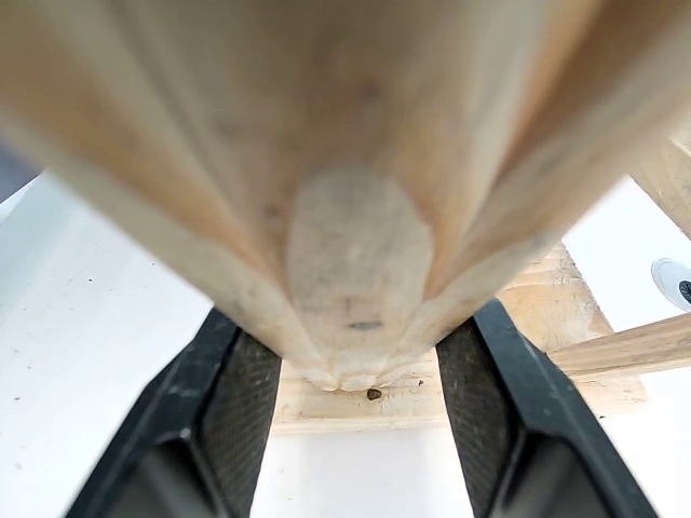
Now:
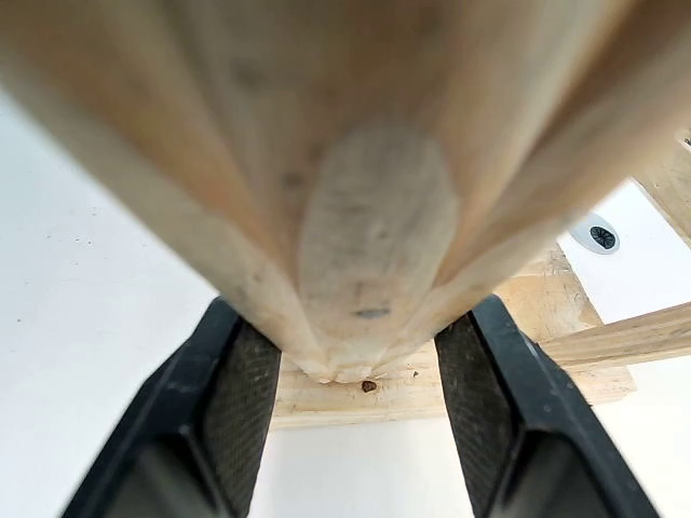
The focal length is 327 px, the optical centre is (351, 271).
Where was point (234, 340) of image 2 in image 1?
on the gripper
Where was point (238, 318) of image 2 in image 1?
on the gripper
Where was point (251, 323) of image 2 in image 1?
on the gripper
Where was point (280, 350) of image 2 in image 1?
on the gripper
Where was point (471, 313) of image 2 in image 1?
on the gripper
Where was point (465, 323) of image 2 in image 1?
on the gripper
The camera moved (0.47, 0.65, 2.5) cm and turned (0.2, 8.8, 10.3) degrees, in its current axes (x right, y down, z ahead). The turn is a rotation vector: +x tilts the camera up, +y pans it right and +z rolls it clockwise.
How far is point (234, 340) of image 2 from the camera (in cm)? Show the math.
Match in image 1: it moves with the camera, so can't triangulate
Depth by eye: about 6.2 cm
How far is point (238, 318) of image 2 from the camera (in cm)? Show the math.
Match in image 1: it moves with the camera, so can't triangulate
Depth by eye: about 6.5 cm
